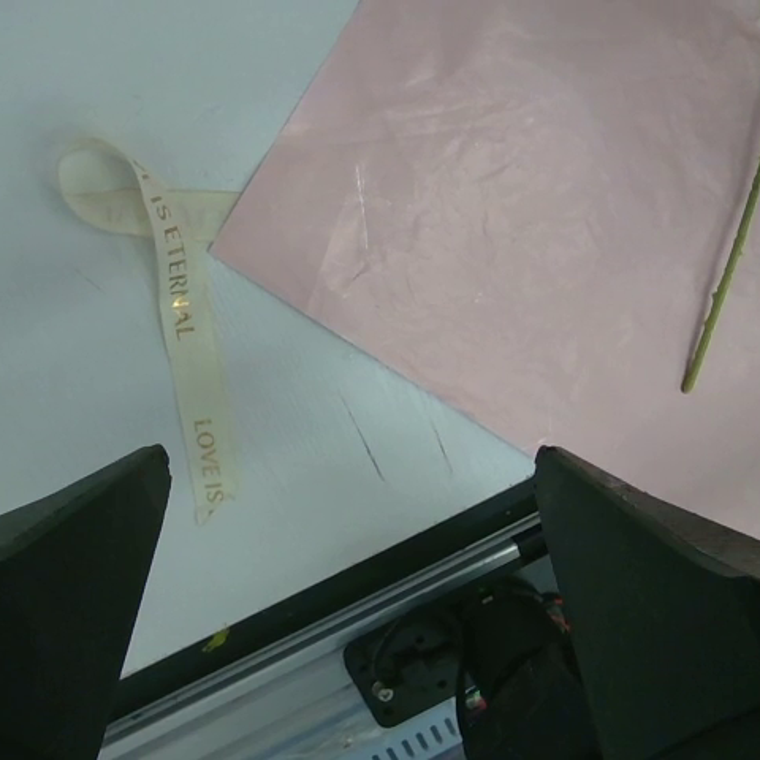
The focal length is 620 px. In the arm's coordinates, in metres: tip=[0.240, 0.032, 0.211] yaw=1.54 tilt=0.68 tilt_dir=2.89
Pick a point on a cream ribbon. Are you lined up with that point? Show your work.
Cream ribbon: pixel (182, 220)
Where the gripper would land, going straight down: (292, 341)
Gap right in the picture: about -0.054 m
Gap up in the picture: about 0.062 m
Picture right, in the arm's axes = (cos(yaw), sin(yaw)) = (cos(1.54), sin(1.54)) = (0.031, 1.000)
Picture up, in the arm's axes = (-sin(yaw), cos(yaw)) = (-1.000, 0.031)
Move = gap right * picture right + gap up * picture up = -0.054 * (0.031, 1.000) + 0.062 * (-1.000, 0.031) = (-0.064, -0.052) m
Target = tip + move = (0.240, 0.032) + (-0.064, -0.052) = (0.176, -0.020) m
Length of the move = sqrt((-0.064)^2 + (-0.052)^2) = 0.082 m
Lined up (within 0.02 m)? 0.082 >= 0.02, so no
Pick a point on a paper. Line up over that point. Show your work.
Paper: pixel (499, 193)
Where the gripper would land, going straight down: (292, 341)
Gap right in the picture: about 0.113 m
Gap up in the picture: about 0.078 m
Picture right, in the arm's axes = (cos(yaw), sin(yaw)) = (cos(1.54), sin(1.54)) = (0.031, 1.000)
Picture up, in the arm's axes = (-sin(yaw), cos(yaw)) = (-1.000, 0.031)
Move = gap right * picture right + gap up * picture up = 0.113 * (0.031, 1.000) + 0.078 * (-1.000, 0.031) = (-0.074, 0.115) m
Target = tip + move = (0.240, 0.032) + (-0.074, 0.115) = (0.166, 0.147) m
Length of the move = sqrt((-0.074)^2 + 0.115^2) = 0.137 m
Lined up before moving (within 0.02 m)? 0.137 >= 0.02, so no
